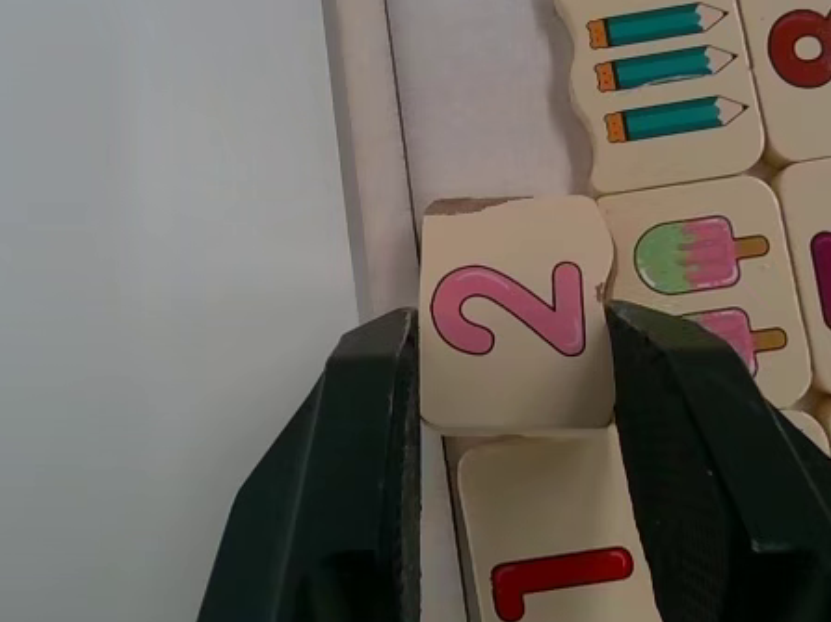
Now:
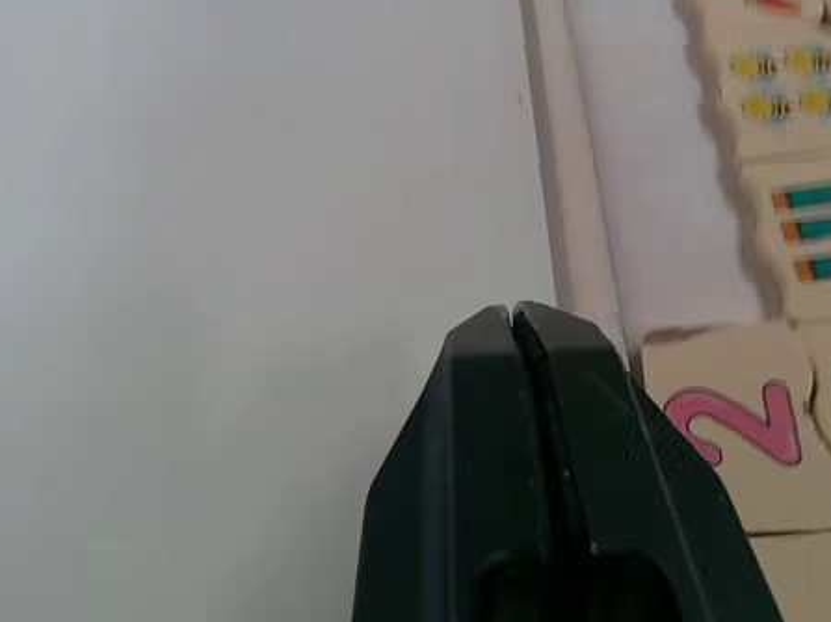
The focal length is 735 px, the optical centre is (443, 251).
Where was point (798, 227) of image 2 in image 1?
[614, 69]
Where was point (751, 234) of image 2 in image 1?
[565, 72]
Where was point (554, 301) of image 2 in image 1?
[331, 167]
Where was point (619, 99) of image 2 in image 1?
out of view
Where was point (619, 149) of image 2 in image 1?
out of view
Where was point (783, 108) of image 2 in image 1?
out of view
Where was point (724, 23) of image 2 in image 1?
out of view
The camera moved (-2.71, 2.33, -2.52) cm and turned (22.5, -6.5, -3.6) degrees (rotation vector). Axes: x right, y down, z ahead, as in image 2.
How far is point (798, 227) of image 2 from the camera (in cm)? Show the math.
In image 1: (614, 69)
Lens distortion: small
Corrected for the turn = (614, 69) rotated by (-22.5, 6.5, 3.6) degrees = (704, 375)
Parallax in y = 375 - 227 = 148 px
Pixels from centre = 375 - 251 = 124 px
Depth = (focal length · move down - pixels from centre · move ahead) / parallax = (735 · 2.33 - 124 · (-2.52)) / 148 = (1712.55 - (-312.48)) / 148 = 2025.03 / 148 = 13.7 cm
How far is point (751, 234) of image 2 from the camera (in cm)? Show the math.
In image 1: (565, 72)
Lens distortion: small
Corrected for the turn = (565, 72) rotated by (-22.5, 6.5, 3.6) degrees = (653, 375)
Parallax in y = 375 - 234 = 141 px
Pixels from centre = 375 - 251 = 124 px
Depth = (focal length · move down - pixels from centre · move ahead) / parallax = (735 · 2.33 - 124 · (-2.52)) / 141 = (1712.55 - (-312.48)) / 141 = 2025.03 / 141 = 14.4 cm
